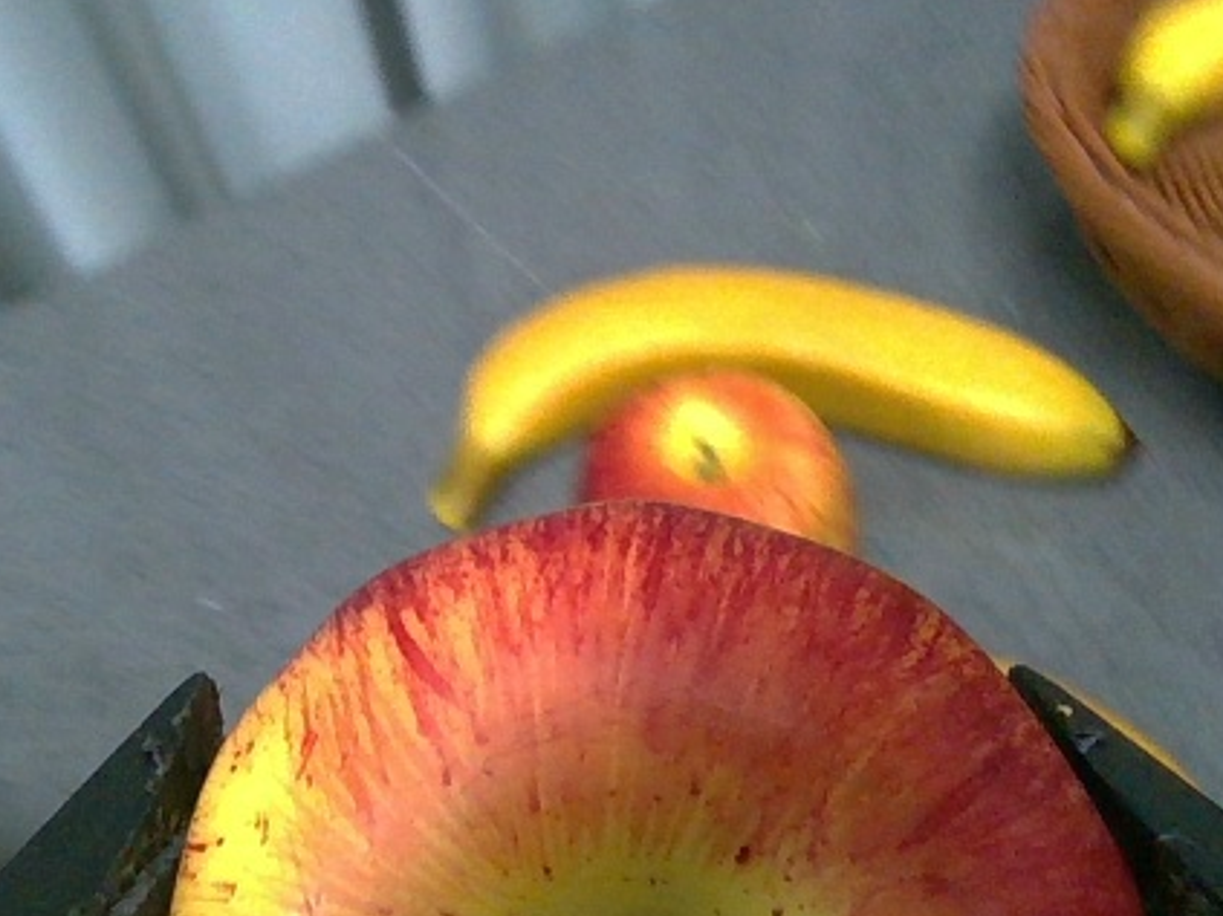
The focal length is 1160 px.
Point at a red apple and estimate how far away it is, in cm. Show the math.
Location: (663, 749)
Edge pixels: (198, 813), (1097, 813)
Size in the image = 1097 − 198 = 899 px
True size ≈ 5.8 cm
Distance from the camera = focal length × true size / size in the image = 1160 × 5.8 / 899 = 7.5 cm
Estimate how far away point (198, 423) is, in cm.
41.9
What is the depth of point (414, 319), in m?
0.435
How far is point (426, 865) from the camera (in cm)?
7.0
